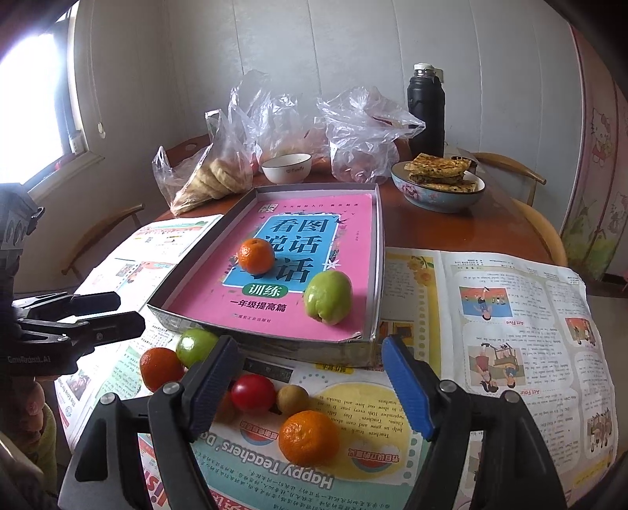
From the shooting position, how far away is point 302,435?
119 mm

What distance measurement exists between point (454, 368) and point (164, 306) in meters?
0.30

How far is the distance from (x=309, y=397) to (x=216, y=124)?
1.644ft

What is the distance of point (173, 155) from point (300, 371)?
1192mm

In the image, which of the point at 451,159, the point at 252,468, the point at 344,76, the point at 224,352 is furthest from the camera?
the point at 344,76

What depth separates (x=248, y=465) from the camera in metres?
0.12

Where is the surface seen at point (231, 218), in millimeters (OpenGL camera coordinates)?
(-127, 88, -362)

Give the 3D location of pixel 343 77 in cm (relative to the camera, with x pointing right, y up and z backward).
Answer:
(14.8, 91.2, -83.6)

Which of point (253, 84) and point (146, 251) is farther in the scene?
point (253, 84)

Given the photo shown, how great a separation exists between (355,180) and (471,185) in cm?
23.7

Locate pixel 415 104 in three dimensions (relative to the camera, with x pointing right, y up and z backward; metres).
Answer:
(0.260, 0.420, -0.449)

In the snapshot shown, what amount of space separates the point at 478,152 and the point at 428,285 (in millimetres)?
1128

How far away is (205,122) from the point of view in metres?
1.11

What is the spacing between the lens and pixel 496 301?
0.667 feet

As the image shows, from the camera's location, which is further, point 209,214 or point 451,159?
point 209,214

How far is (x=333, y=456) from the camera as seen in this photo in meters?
0.12

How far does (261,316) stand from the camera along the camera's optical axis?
0.730 ft

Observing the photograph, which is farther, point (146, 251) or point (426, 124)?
point (426, 124)

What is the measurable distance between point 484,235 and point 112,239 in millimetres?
1285

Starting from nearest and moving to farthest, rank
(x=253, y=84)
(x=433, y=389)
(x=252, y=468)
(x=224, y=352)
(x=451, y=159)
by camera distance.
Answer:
(x=433, y=389), (x=224, y=352), (x=252, y=468), (x=451, y=159), (x=253, y=84)

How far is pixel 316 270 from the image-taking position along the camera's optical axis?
0.27 meters

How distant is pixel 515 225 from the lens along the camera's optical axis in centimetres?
31.9

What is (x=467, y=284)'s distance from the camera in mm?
231
